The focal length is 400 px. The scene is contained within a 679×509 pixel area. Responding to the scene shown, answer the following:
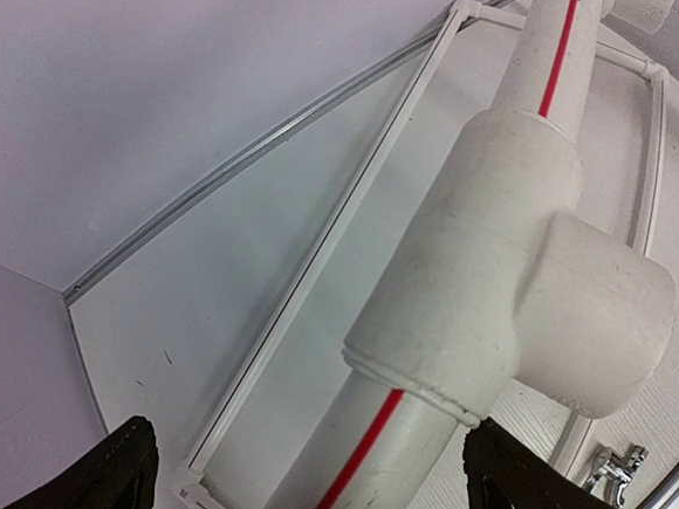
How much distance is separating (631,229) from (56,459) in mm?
804

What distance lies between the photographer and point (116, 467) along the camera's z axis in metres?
0.07

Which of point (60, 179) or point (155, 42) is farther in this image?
point (60, 179)

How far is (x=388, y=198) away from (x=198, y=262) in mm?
282

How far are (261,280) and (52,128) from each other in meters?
0.34

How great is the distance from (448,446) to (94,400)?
0.51 m

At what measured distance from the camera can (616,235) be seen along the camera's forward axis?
0.44 m

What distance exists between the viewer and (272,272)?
0.52 meters

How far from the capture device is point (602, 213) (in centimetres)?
45.0

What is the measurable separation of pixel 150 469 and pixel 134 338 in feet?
1.68

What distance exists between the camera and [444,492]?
380mm

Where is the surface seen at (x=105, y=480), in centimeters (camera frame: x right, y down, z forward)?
(-4.8, 4.8, 6.4)

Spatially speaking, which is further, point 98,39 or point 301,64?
point 301,64

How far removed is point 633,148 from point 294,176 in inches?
20.32

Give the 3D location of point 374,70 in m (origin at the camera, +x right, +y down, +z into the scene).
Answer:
(0.061, -0.306, 0.618)

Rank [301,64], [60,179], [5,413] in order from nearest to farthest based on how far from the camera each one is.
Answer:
[5,413] → [60,179] → [301,64]

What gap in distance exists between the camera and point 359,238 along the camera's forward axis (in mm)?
508

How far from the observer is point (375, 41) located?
59.1cm

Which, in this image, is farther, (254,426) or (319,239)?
(319,239)

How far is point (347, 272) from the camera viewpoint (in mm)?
496

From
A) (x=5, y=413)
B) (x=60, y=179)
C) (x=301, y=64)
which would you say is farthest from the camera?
(x=301, y=64)

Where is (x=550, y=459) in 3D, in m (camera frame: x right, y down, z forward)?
(0.238, 0.229, 0.365)

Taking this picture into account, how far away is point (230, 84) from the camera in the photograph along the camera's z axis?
509 millimetres
